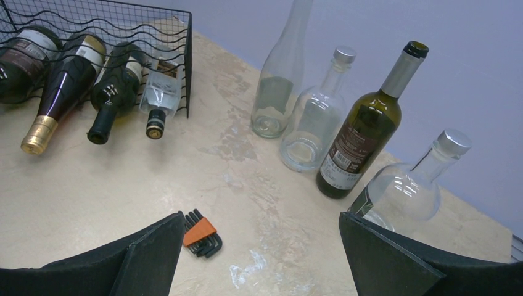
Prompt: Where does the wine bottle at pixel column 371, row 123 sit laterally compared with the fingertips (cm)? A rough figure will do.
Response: Right: 16 centimeters.

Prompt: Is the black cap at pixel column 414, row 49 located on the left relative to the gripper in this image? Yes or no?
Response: No.

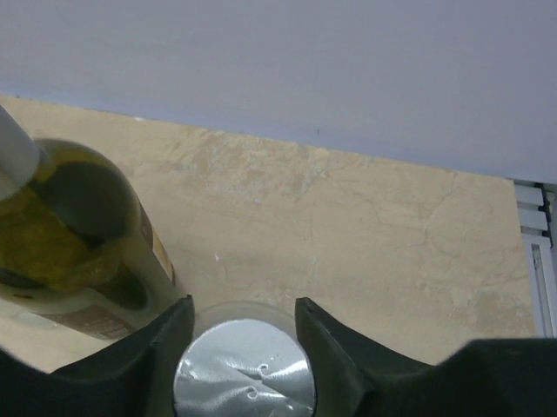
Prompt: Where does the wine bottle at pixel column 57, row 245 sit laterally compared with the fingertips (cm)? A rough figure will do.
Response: Left: 7 centimeters.

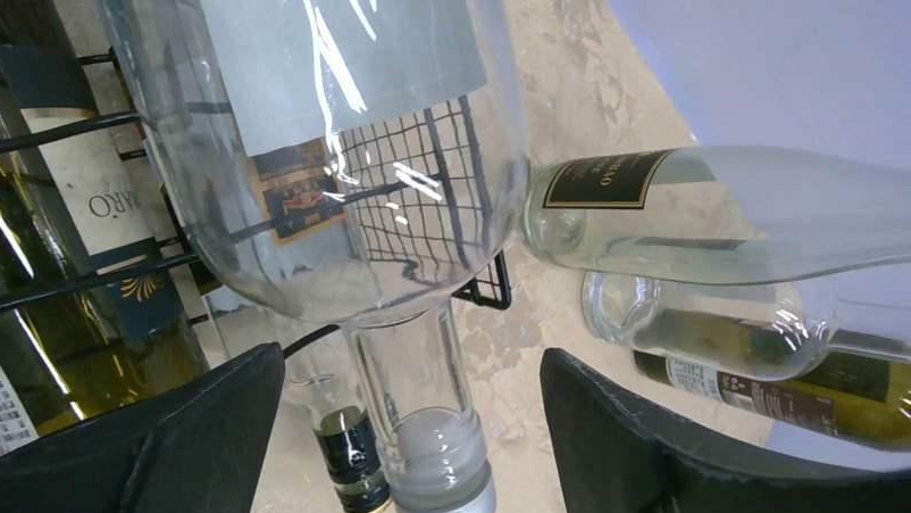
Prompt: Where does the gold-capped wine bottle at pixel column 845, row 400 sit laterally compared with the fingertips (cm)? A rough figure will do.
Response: Right: 29 centimeters.

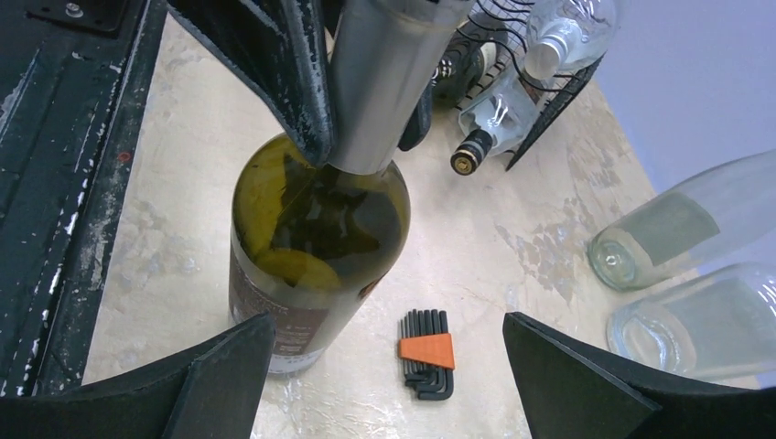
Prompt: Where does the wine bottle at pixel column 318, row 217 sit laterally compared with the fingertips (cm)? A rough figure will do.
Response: Left: 2 centimeters.

